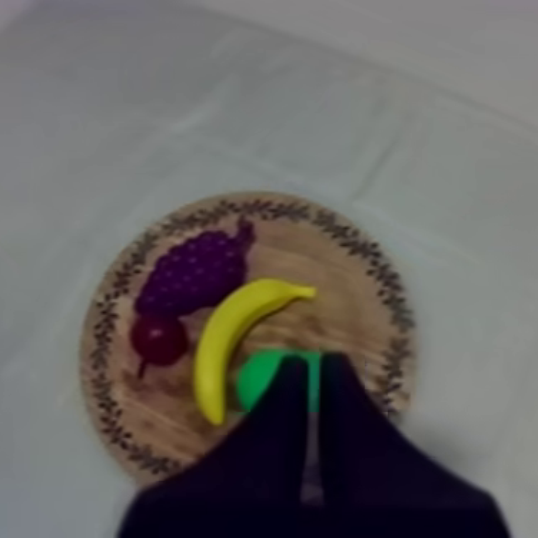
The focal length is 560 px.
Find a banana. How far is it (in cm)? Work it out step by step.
Pixel: (266, 294)
Endpoints: (196, 397), (279, 281)
Size in pixels = √((279 − 196)² + (397 − 281)²) = 143 px
Real size ≈ 12.3 cm
Distance = focal length × real size ÷ size in pixels = 560 × 12.3 ÷ 143 = 48.2 cm
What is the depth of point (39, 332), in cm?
49.1
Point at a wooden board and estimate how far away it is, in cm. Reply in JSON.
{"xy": [314, 251], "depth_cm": 51.9}
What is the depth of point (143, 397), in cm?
45.8
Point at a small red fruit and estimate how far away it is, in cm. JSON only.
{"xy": [156, 335], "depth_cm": 45.4}
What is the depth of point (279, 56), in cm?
65.4
